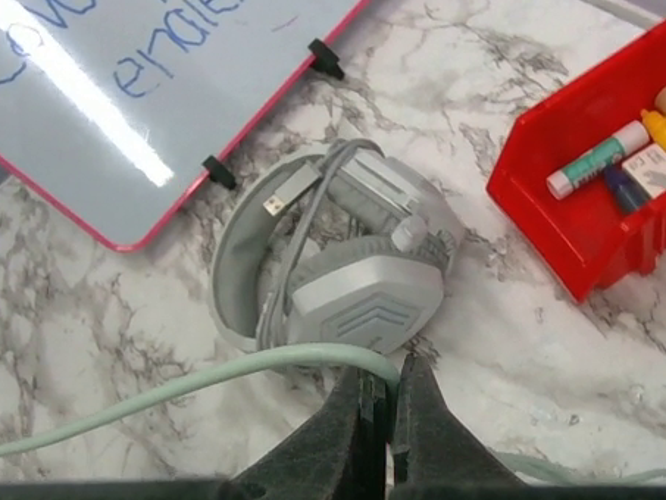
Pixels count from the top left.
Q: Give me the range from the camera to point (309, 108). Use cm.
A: 64.5 centimetres
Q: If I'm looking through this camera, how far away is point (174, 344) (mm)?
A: 572 millimetres
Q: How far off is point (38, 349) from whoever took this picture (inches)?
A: 25.2 inches
